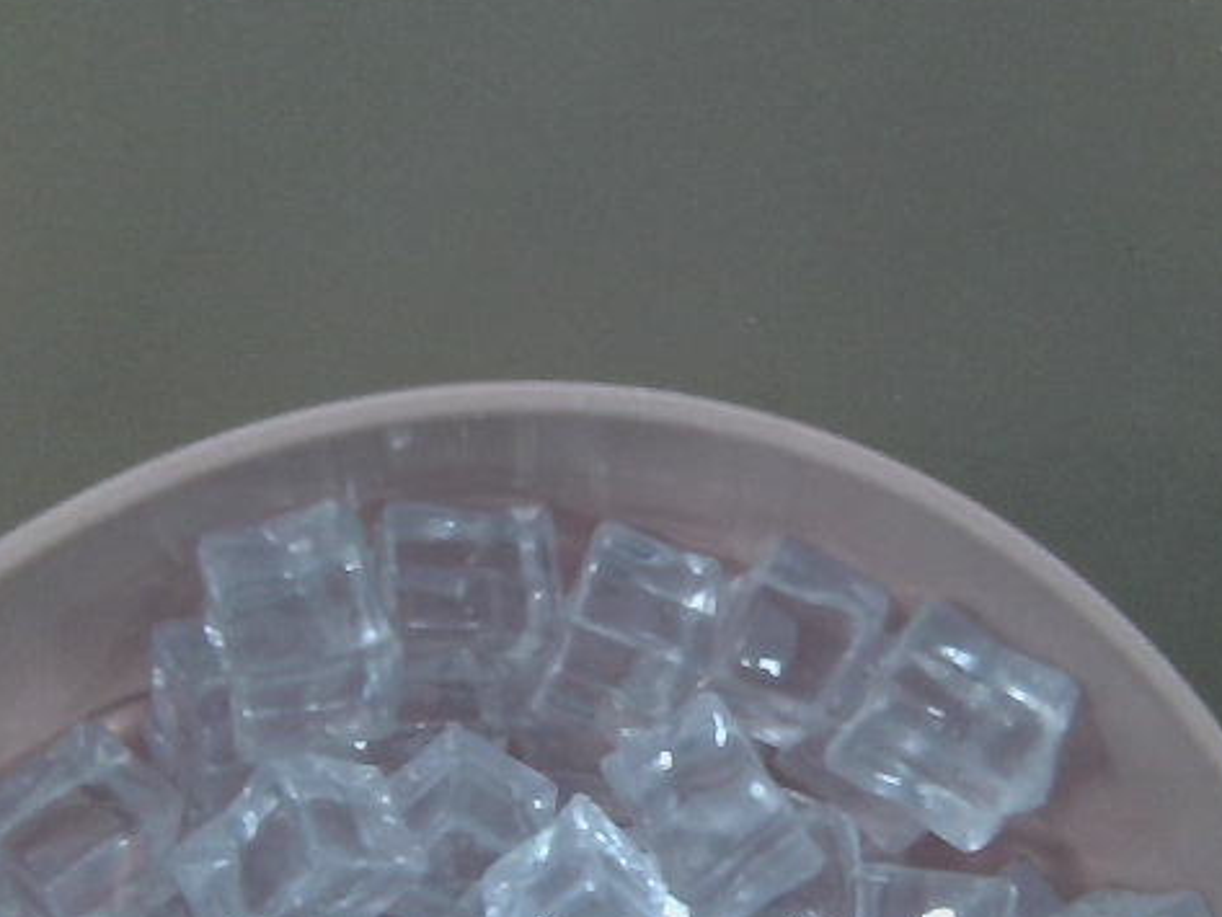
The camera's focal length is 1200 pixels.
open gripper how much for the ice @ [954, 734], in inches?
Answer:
1.1 in
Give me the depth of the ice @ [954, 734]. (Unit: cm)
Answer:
16.3 cm
